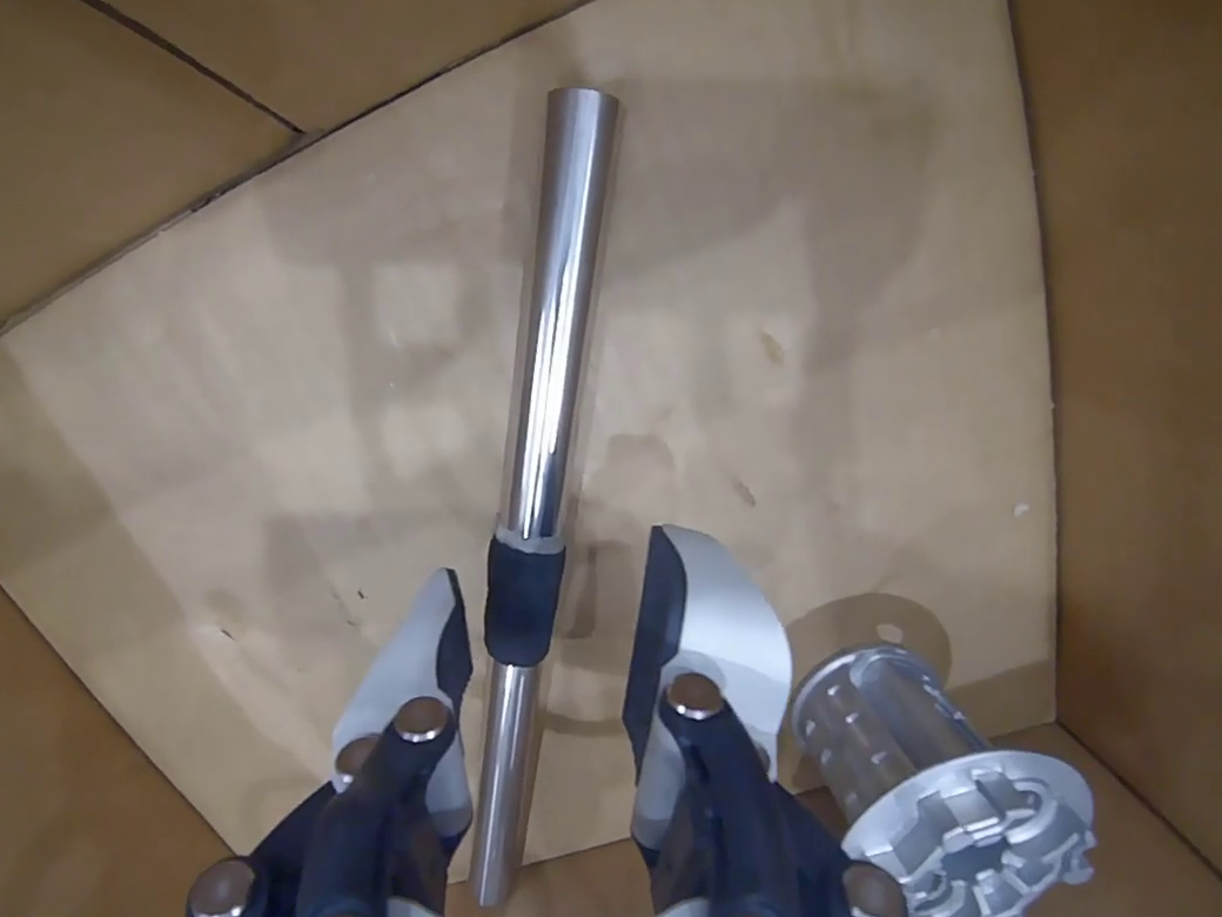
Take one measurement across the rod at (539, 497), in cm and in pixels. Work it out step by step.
True size ~ 1.5 cm
Endpoints: (507, 493), (568, 501)
Apparent size = sqrt((568 - 507)**2 + (501 - 493)**2) = 62 px
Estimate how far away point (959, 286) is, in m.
0.126
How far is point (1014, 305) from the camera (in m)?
0.127
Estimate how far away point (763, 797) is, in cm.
7.2
